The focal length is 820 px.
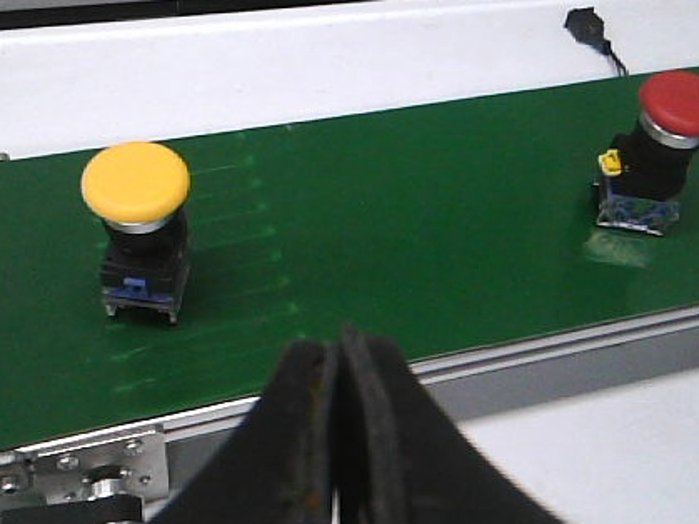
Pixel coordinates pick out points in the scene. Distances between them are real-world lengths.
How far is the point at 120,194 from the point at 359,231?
12.8 cm

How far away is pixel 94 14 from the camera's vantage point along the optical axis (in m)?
0.555

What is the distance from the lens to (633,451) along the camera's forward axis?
40.7cm

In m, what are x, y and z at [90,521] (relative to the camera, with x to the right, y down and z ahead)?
(-0.098, 0.098, 0.318)

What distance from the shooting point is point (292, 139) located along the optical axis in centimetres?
41.2

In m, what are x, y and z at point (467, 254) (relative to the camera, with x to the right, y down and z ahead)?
(0.055, -0.004, 0.380)

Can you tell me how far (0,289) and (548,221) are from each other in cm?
25.0

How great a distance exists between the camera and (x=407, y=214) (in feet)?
1.283

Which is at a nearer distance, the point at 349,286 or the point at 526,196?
the point at 349,286

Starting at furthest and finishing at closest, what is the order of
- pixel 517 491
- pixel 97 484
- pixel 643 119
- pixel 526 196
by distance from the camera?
pixel 526 196
pixel 643 119
pixel 97 484
pixel 517 491

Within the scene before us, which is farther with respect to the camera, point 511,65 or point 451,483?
point 511,65

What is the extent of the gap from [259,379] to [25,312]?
0.333ft

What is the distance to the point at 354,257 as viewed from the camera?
0.374m

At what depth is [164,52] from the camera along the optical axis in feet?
1.780

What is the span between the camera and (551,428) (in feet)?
1.346

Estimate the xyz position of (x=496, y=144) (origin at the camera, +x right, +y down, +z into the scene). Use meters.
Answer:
(0.076, -0.061, 0.423)

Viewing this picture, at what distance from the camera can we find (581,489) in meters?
0.393

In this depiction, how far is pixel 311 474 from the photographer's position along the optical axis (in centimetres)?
8.1

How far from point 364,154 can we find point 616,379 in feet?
0.553

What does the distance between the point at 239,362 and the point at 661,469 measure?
212mm

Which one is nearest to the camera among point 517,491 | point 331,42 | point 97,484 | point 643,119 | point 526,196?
point 517,491

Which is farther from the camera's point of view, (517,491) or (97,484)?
(97,484)

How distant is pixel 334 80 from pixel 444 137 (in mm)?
146
